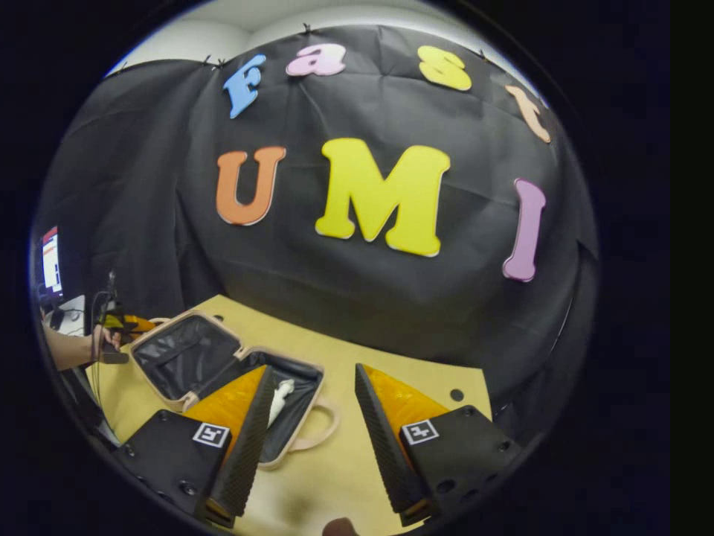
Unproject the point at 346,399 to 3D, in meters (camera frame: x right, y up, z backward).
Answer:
(-0.010, -0.369, -0.493)

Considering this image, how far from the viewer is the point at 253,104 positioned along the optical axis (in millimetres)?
659

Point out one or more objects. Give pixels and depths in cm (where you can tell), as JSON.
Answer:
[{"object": "white bottle", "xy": [281, 394], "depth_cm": 43.6}, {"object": "suitcase", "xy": [187, 357]}]

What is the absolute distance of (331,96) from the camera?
0.588 m

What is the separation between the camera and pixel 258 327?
724mm

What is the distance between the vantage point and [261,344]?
0.634 meters

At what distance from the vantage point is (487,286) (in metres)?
0.616

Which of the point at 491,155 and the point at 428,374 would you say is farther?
the point at 428,374

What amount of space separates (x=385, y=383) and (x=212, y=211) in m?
1.002

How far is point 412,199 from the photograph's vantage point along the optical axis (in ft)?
2.004

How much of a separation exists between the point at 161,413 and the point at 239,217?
2.915 ft

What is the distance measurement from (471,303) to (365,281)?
1.114ft

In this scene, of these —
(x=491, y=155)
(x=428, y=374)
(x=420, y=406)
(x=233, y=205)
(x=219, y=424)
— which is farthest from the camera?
(x=233, y=205)

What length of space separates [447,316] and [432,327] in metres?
0.064

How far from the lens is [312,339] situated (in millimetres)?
733

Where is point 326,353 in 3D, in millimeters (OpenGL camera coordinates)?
(-85, -302, -670)

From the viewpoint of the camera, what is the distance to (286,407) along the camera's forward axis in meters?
0.408

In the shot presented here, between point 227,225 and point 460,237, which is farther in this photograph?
point 227,225
